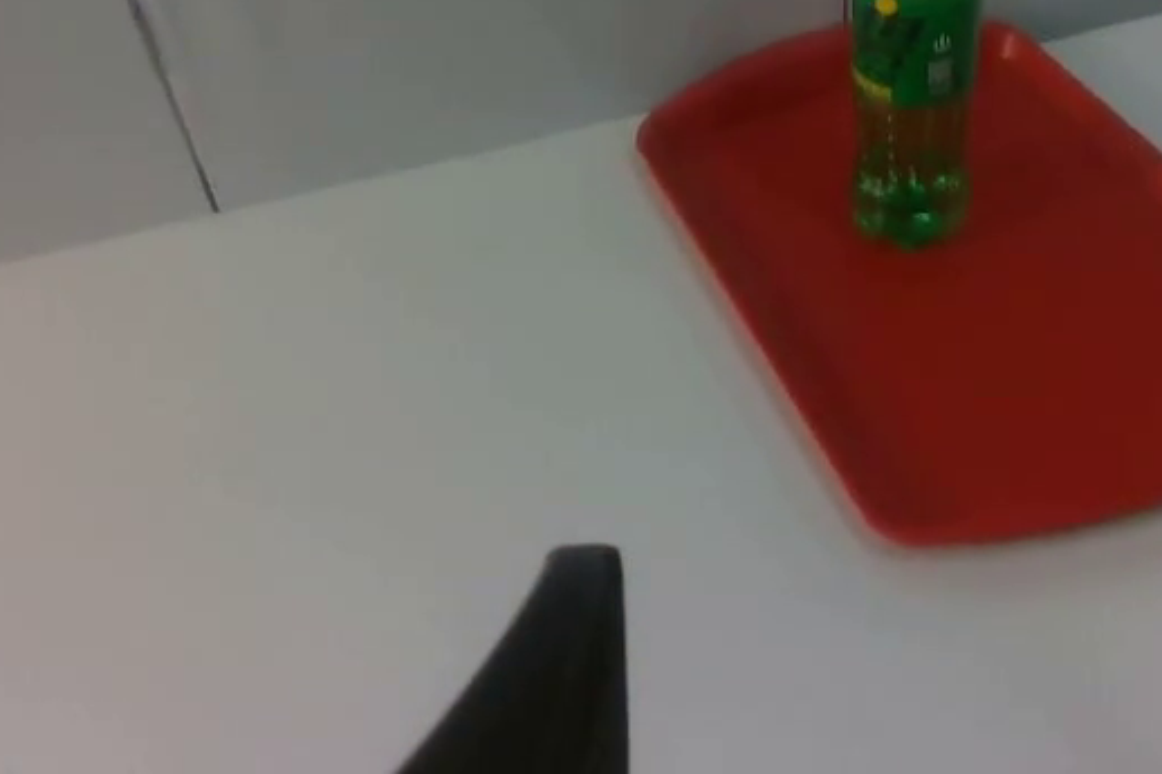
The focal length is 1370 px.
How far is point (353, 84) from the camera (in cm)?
77.9
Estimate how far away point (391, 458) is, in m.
0.652
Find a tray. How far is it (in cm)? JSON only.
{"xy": [1055, 348], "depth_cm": 66.6}
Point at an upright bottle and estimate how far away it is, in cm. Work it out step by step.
Position in the image: (918, 12)
Edges: (852, 4), (979, 12)
Apparent size = √((979 - 852)² + (12 - 4)²) = 127 px
True size ≈ 5.9 cm
Depth = focal length × true size / apparent size = 1370 × 5.9 / 127 = 63.6 cm
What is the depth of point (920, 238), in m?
0.724
